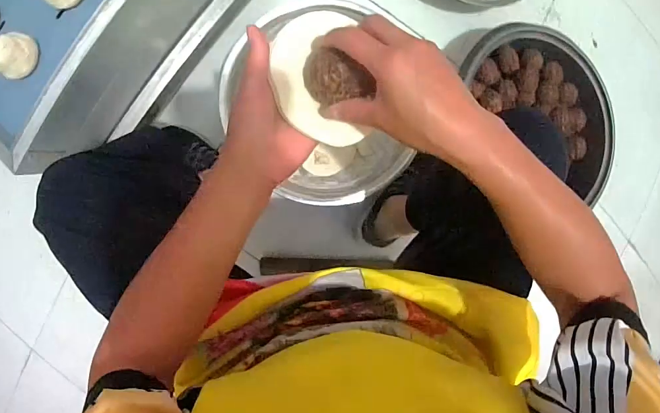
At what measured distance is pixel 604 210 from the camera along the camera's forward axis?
93.5 cm

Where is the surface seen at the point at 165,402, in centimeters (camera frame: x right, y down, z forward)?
(-11.5, 14.6, 25.3)

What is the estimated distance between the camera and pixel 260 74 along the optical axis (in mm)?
297

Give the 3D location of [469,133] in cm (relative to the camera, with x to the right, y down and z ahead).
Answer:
(10.2, -5.1, 27.8)

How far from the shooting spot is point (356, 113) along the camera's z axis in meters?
0.304

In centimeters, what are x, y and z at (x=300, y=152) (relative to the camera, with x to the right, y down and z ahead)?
(-2.6, -4.7, 34.7)

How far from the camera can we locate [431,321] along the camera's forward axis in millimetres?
413

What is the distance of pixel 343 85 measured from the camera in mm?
311

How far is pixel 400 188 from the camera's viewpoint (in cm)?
79.2

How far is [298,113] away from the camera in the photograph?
1.111 feet

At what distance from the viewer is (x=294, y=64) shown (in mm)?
333

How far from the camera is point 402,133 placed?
0.287 metres
